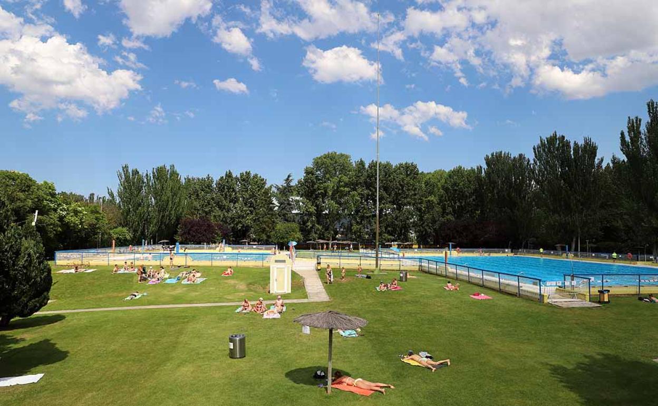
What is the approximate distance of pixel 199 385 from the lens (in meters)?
13.1

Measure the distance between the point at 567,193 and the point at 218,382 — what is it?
67.0 meters

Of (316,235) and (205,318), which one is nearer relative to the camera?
(205,318)

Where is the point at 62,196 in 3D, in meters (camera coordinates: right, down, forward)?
(-37.69, -0.93, 57.97)

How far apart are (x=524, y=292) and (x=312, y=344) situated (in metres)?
16.0

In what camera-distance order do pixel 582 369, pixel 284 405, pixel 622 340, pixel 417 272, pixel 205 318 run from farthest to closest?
pixel 417 272, pixel 205 318, pixel 622 340, pixel 582 369, pixel 284 405

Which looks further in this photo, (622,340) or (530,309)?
(530,309)

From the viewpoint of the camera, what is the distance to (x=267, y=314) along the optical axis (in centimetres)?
2233

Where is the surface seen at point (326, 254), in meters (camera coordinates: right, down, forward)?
(-0.32, 5.66, 44.69)

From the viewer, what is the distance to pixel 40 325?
2123 centimetres

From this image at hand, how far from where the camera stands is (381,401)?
38.4 feet

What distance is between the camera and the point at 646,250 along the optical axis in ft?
204

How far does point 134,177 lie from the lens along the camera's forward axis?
242 ft

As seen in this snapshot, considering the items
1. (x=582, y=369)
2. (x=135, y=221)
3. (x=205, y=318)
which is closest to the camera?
(x=582, y=369)

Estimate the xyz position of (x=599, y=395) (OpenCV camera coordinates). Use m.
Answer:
(7.87, 5.61, 11.94)

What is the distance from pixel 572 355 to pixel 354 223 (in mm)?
63409

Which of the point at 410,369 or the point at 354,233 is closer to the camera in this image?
the point at 410,369

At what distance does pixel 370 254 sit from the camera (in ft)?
162

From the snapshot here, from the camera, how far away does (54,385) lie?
13414 millimetres

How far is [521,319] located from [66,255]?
41388 millimetres

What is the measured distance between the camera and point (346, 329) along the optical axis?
12.1m

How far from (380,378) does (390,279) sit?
22.1 meters

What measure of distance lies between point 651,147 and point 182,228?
68.1 metres
